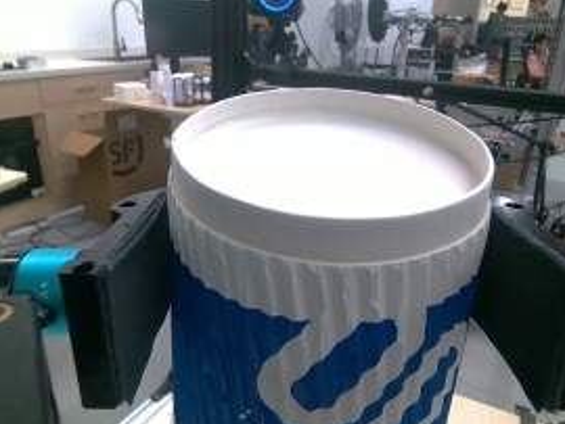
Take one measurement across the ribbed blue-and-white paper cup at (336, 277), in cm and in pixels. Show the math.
Real span ≈ 5.4 cm
Endpoints: (176, 277), (473, 277)
Apparent span = 473 − 176 = 297 px
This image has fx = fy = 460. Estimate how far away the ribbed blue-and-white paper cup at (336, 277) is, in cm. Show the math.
Distance from the camera = focal length × real span / apparent span = 460 × 5.4 / 297 = 8.4 cm
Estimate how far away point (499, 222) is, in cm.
8.9
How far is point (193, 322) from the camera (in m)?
0.084
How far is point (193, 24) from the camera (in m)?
2.775
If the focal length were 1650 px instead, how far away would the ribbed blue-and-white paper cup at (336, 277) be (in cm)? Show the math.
Distance from the camera = focal length × real span / apparent span = 1650 × 5.4 / 297 = 30.0 cm
